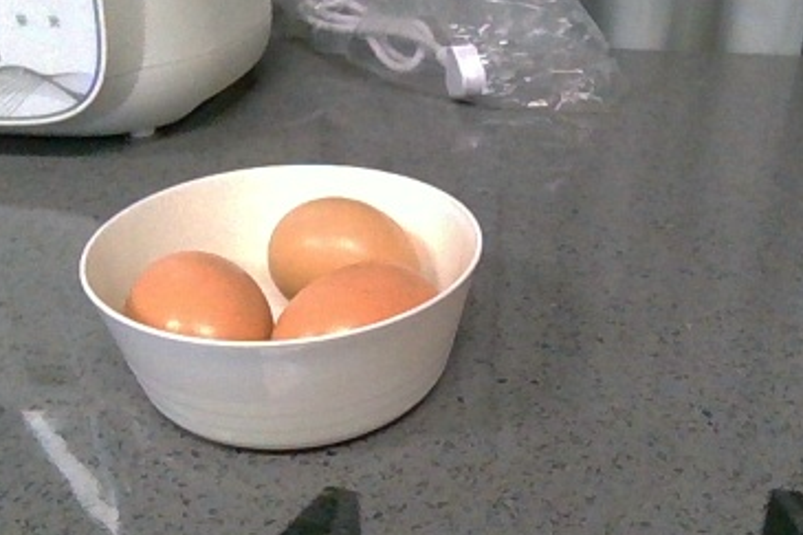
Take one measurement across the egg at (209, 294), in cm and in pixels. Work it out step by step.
True size ≈ 3.9 cm
Edges: (134, 284), (267, 303)
Size in pixels = √((267 − 134)² + (303 − 284)²) = 134 px
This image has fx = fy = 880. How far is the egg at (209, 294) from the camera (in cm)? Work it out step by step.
Distance = focal length × true size / size in pixels = 880 × 3.9 / 134 = 25.6 cm
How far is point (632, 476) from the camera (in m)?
0.249
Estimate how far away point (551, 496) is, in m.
0.242
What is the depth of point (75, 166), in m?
0.434
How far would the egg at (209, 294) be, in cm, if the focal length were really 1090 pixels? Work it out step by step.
Distance = focal length × true size / size in pixels = 1090 × 3.9 / 134 = 31.7 cm
